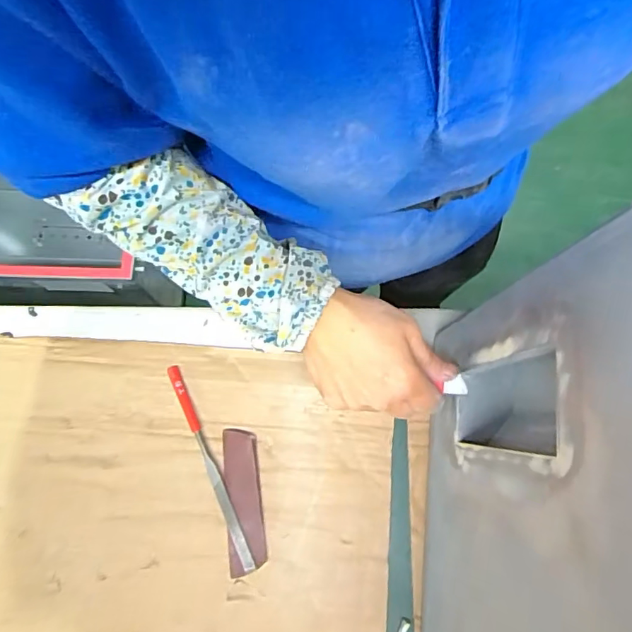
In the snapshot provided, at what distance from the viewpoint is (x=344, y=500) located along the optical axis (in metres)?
0.424

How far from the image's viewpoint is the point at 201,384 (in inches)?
17.28

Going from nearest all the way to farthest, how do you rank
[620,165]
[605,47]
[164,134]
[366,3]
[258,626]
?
1. [366,3]
2. [605,47]
3. [164,134]
4. [258,626]
5. [620,165]

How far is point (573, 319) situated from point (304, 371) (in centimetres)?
26.7

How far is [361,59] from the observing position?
187 millimetres

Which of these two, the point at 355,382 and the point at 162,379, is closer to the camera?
the point at 355,382

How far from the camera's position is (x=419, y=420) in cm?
44.1

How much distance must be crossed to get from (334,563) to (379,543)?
42 mm

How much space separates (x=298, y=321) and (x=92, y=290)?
26.15 inches

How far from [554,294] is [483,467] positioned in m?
0.124

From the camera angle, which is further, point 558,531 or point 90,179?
point 90,179

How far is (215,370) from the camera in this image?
17.46 inches

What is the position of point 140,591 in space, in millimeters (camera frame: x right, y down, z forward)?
(-142, 222, 402)

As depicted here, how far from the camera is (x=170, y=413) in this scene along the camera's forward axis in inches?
17.11

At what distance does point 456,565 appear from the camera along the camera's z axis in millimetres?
322

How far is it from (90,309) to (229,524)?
0.231m

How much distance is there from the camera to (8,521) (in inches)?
16.34

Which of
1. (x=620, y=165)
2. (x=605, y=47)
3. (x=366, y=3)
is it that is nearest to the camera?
(x=366, y=3)

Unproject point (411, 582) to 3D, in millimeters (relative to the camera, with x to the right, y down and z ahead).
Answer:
(80, 222, 414)

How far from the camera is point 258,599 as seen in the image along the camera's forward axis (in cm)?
40.9

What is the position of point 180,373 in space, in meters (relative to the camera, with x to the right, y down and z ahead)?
(-0.119, 0.051, 0.437)

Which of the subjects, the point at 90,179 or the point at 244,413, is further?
the point at 244,413

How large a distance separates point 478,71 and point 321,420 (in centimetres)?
30.8
